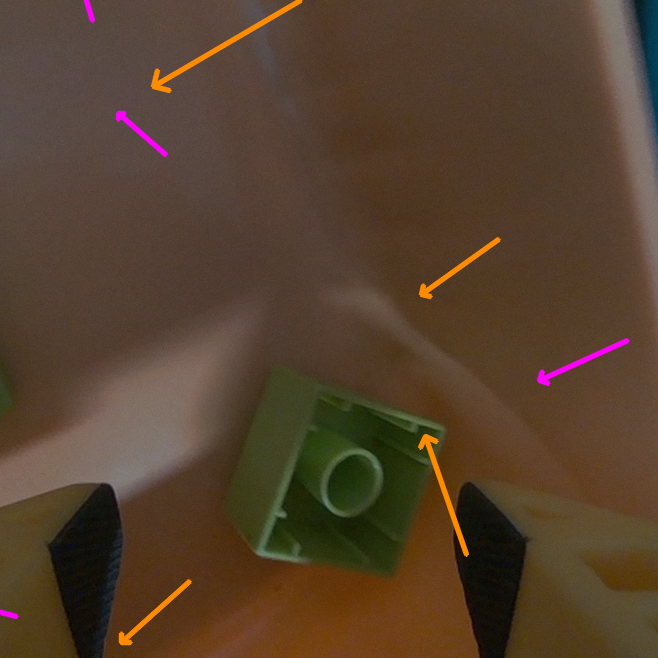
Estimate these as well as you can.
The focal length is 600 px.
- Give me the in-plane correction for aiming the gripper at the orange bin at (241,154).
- Correction is 0.9 cm left and 4.5 cm up.
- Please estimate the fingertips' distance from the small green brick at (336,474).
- The fingertips are 2.2 cm from the small green brick at (336,474).
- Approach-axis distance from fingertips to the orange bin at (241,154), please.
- Roughly 4.7 cm.
